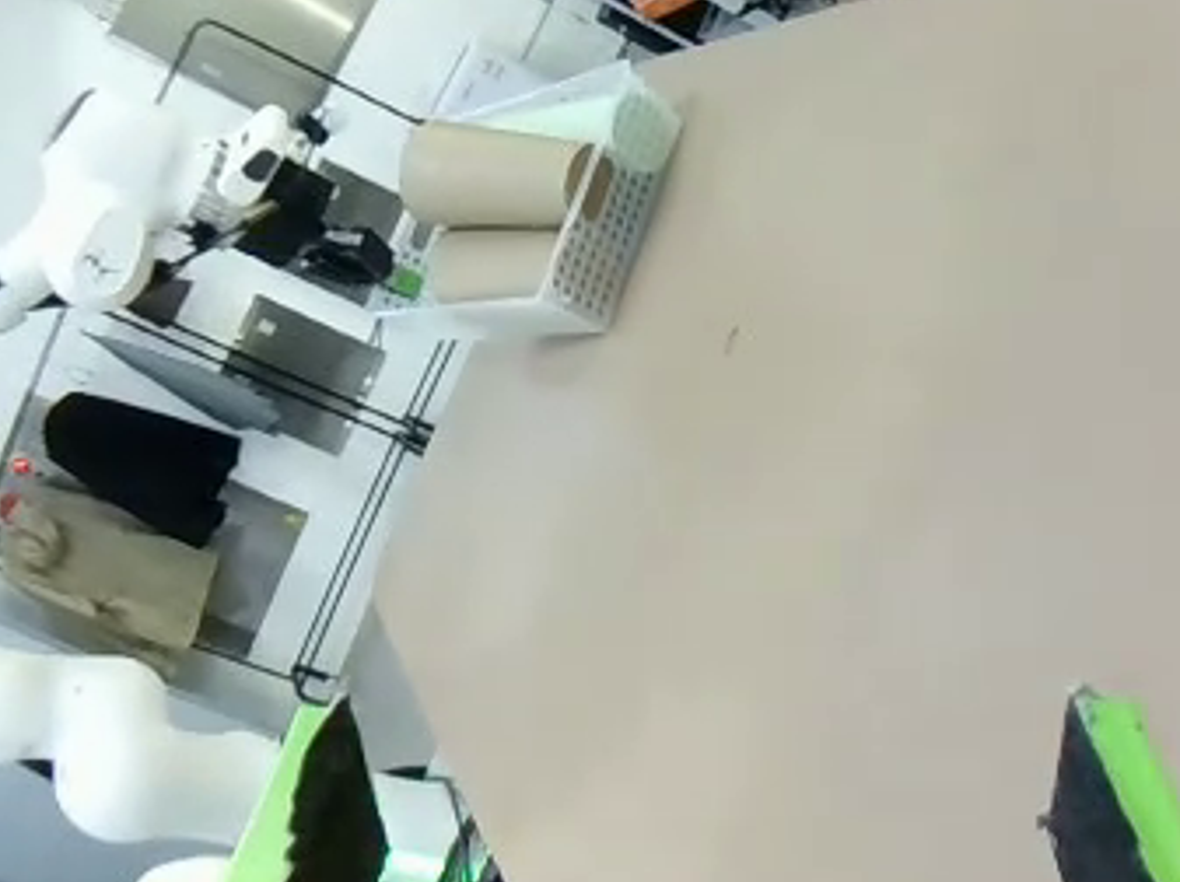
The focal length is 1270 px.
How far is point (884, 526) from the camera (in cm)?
54.9
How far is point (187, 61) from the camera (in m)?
4.02
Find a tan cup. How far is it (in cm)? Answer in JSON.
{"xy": [470, 180], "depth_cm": 99.8}
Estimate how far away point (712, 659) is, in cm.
62.5
